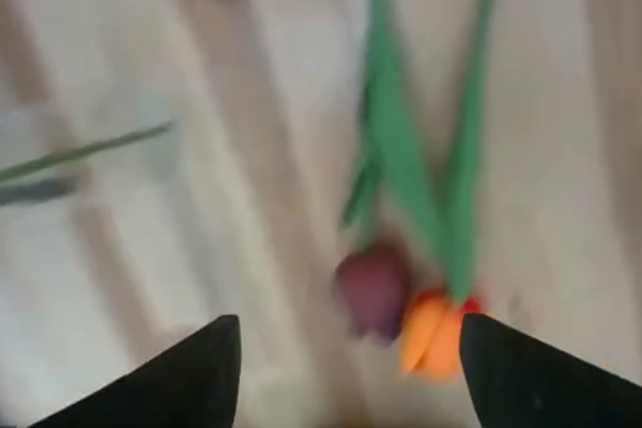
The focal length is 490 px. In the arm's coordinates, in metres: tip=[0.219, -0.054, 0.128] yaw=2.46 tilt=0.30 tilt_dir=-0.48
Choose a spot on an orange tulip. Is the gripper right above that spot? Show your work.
Orange tulip: pixel (433, 335)
Going straight down, the gripper lands at: (415, 183)
Gap right in the picture ~ 0.015 m
Gap up in the picture ~ -0.070 m
Picture right, in the arm's axes = (cos(yaw), sin(yaw)) = (cos(2.46), sin(2.46)) = (-0.777, 0.630)
Picture up, in the arm's axes = (-sin(yaw), cos(yaw)) = (-0.630, -0.777)
Move = gap right * picture right + gap up * picture up = 0.015 * (-0.777, 0.630) + (-0.070) * (-0.630, -0.777) = (0.032, 0.064) m
New position = tip + move = (0.219, -0.054) + (0.032, 0.064) = (0.251, 0.010) m
Length of the move = sqrt(0.032**2 + 0.064**2) = 0.072 m
Lined up (within 0.02 m)? 0.072 >= 0.02, so no
